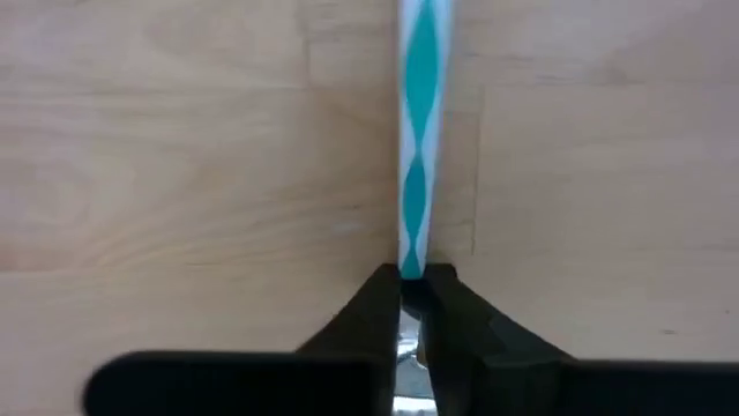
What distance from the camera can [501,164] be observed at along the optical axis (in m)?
0.087

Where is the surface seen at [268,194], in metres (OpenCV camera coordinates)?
(-0.023, -0.004, 0.085)

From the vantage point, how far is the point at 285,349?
94mm

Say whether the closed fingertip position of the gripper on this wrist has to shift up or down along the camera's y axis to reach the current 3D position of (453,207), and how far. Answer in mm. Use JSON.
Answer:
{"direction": "up", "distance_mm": 19}

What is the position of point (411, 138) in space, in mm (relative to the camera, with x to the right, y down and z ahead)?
(9, -16, 85)

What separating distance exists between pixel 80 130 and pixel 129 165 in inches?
0.48

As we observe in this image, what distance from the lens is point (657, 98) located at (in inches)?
3.41

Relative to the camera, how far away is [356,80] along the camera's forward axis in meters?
0.081

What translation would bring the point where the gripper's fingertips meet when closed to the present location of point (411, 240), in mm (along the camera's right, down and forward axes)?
(-1, -11, -20)

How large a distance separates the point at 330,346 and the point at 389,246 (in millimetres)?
35

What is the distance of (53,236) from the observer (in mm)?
83

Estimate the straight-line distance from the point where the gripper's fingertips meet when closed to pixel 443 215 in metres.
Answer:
0.028

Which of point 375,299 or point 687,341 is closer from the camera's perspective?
point 375,299

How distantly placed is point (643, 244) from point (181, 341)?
0.118 meters

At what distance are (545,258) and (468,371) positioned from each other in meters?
0.042

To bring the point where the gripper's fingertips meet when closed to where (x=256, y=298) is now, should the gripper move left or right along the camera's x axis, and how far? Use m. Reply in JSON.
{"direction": "left", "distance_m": 0.038}

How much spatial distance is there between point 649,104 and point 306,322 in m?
0.097

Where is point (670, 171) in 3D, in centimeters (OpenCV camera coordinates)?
(7.3, -1.0, 9.0)

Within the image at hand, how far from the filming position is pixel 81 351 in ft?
0.292

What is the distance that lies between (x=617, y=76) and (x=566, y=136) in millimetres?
17

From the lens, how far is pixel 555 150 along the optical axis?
3.44 inches

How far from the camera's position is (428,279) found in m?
0.091

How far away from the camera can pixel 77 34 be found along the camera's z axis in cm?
7.6
